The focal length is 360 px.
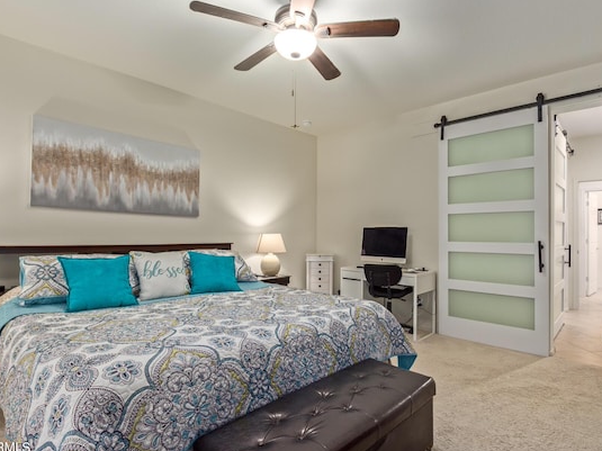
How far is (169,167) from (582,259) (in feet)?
20.0

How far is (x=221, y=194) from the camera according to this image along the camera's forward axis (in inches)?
166

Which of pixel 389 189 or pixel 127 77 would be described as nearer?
pixel 127 77

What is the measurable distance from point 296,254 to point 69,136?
9.84 ft

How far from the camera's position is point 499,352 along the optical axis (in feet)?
11.2

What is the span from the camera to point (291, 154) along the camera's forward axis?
5060 mm

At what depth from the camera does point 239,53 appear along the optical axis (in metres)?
3.00

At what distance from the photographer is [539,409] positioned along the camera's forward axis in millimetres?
2278

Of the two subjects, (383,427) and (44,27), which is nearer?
(383,427)

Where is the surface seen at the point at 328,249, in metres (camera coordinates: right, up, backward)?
(0.41, -0.35, -5.25)

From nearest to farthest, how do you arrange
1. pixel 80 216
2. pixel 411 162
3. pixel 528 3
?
1. pixel 528 3
2. pixel 80 216
3. pixel 411 162

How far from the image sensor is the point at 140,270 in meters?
2.83

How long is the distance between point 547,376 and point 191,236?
355cm

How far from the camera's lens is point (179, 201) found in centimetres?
380

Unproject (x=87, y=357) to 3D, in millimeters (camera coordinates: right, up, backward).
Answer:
(-823, -509, -1394)

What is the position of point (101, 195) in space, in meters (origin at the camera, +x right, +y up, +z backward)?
(-1.80, 0.27, -3.29)

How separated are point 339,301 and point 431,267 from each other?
217 centimetres

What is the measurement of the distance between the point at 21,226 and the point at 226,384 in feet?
8.16

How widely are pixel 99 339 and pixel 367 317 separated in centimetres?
147

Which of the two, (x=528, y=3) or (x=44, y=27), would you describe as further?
(x=44, y=27)

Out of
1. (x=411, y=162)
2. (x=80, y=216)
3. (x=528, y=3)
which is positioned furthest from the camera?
(x=411, y=162)

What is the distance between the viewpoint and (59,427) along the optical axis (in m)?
1.14

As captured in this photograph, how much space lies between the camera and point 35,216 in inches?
117
